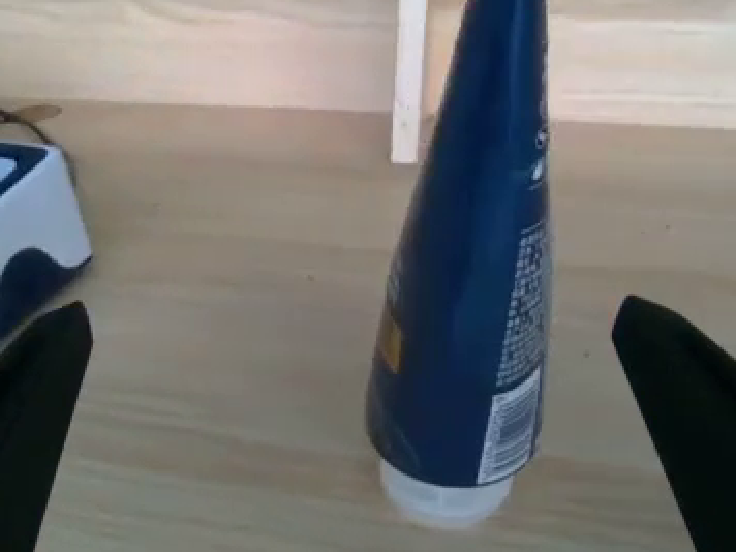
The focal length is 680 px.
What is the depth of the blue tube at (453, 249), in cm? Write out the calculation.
Actual span ≈ 3.6 cm
Opposite edges: (399, 244), (551, 258)
Apparent span = √((551 − 399)² + (258 − 244)²) = 153 px
Depth = focal length × actual span ÷ apparent span = 680 × 3.6 ÷ 153 = 16.0 cm
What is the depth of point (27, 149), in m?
0.345
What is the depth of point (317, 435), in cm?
27.4
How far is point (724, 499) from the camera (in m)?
0.092
